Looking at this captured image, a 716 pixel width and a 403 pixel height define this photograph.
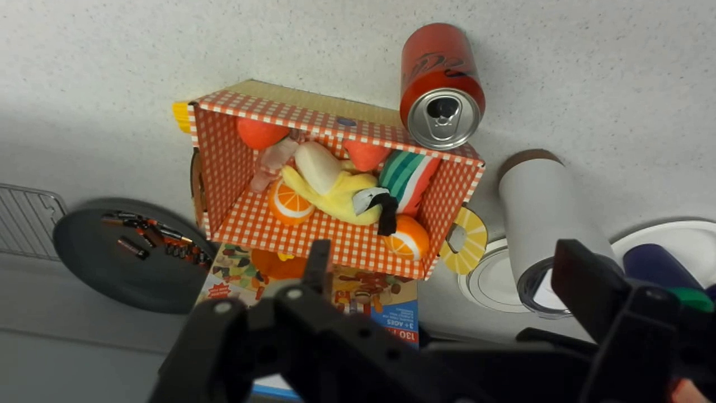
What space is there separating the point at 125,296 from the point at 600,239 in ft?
2.273

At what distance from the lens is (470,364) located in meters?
0.091

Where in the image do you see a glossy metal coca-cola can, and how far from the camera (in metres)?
(441, 78), 0.289 metres

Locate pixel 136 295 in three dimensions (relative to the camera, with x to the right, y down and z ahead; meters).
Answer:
(-0.370, 0.155, 0.683)

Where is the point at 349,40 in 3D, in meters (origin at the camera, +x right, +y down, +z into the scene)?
(-0.010, -0.152, 0.385)

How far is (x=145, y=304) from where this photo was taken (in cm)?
69.1

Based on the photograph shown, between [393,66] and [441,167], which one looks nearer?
[393,66]

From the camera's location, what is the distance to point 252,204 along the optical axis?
0.495 m

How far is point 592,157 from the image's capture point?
0.447m

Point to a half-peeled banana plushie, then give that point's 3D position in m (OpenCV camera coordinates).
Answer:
[342,196], at (-0.019, -0.007, 0.450)

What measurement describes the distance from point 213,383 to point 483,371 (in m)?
0.057

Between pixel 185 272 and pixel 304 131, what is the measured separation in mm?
348

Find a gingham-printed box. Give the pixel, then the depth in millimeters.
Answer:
[219, 150], 411 millimeters

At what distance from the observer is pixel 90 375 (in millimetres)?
628

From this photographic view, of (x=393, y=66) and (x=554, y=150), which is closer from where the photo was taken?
(x=393, y=66)

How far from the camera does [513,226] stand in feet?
1.328

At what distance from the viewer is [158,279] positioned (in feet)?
2.196

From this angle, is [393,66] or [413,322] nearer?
[393,66]

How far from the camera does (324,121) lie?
360 mm

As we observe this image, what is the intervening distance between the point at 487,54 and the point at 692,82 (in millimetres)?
192
